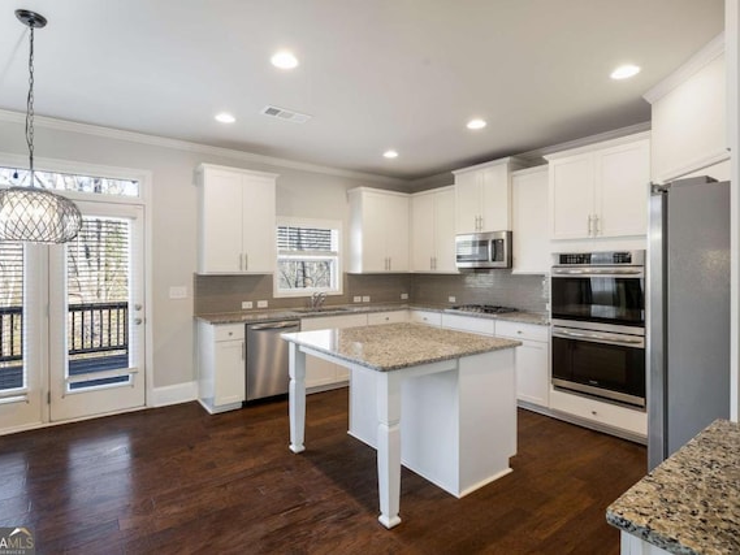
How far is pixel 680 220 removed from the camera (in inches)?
68.4

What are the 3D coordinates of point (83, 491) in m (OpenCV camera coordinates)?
(-1.82, 1.36, 2.57)

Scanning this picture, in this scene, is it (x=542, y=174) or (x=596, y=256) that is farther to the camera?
(x=542, y=174)

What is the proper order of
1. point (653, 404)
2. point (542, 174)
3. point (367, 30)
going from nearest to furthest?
point (653, 404)
point (367, 30)
point (542, 174)

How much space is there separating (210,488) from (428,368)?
5.36 feet

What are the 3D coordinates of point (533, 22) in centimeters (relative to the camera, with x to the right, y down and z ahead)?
(88, -138, 220)

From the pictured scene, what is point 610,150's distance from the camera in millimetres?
3490

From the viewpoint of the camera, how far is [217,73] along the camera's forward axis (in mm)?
2751

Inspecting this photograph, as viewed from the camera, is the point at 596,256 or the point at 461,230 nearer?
the point at 596,256

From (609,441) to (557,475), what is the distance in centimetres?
88

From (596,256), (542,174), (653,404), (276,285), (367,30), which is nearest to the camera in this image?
(653,404)

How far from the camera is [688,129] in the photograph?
102 inches

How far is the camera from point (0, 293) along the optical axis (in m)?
3.42

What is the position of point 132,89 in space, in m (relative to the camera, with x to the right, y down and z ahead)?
(-1.76, -1.39, 2.99)

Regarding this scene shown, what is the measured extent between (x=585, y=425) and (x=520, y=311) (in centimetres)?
143

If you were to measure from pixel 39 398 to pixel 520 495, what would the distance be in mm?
4028

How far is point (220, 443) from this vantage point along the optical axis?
130 inches

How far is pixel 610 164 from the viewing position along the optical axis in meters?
3.49

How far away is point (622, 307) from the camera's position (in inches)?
130

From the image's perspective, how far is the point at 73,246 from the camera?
147 inches

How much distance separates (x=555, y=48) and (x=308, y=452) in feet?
10.6

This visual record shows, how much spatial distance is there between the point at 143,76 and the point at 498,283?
13.5ft
